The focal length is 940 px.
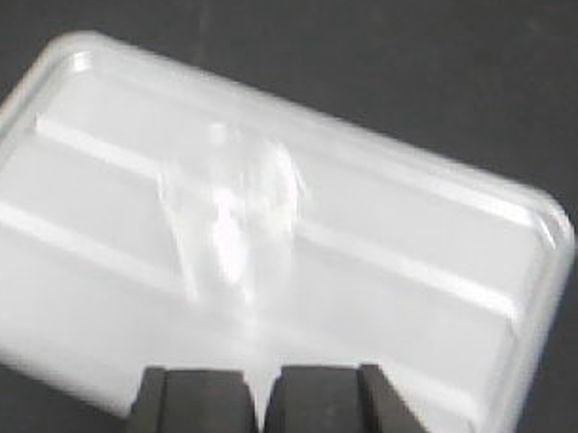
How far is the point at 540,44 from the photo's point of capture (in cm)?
43.8

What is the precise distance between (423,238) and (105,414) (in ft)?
0.47

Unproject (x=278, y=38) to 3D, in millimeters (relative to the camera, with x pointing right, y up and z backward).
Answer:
(-5, 83, -437)

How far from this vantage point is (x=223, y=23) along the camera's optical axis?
44.2 cm

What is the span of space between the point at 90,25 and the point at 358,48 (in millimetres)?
127

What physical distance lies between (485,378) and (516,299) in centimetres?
3.6

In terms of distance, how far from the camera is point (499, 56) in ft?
1.43

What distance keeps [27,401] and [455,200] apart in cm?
18.6

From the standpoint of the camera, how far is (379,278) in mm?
373

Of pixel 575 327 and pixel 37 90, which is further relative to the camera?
pixel 37 90

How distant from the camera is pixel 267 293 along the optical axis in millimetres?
370

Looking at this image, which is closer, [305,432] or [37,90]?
[305,432]

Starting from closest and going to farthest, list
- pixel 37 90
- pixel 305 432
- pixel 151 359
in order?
pixel 305 432 < pixel 151 359 < pixel 37 90

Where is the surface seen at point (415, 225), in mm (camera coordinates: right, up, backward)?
(51, -3, -385)

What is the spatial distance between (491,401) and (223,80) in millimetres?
182

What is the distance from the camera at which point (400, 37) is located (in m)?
0.44

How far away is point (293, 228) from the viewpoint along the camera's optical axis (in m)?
0.38

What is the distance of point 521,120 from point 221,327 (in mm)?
163

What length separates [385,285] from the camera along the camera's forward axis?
371 mm

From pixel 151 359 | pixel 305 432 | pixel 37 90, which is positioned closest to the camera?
pixel 305 432

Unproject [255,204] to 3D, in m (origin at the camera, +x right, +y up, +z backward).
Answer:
(-0.014, 0.005, -0.389)

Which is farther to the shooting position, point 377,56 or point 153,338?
point 377,56

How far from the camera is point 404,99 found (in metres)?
0.42
